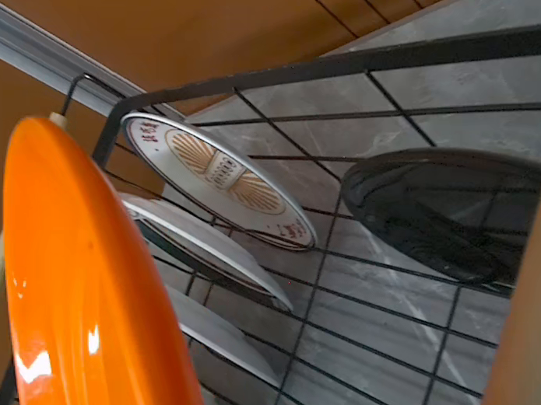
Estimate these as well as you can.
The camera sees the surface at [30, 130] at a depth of 11.5 centimeters.
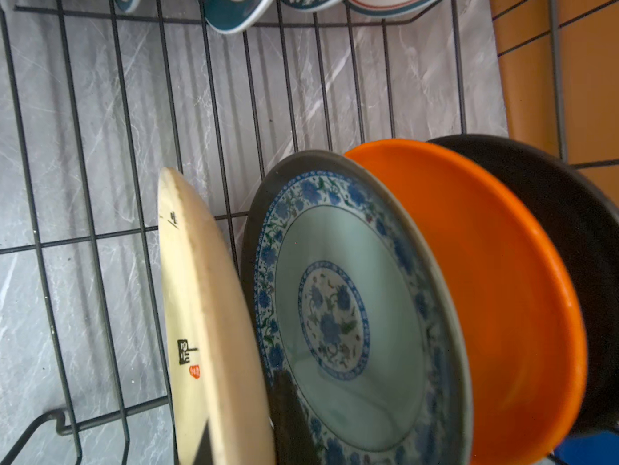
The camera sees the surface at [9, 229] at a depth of 15.3 centimeters.
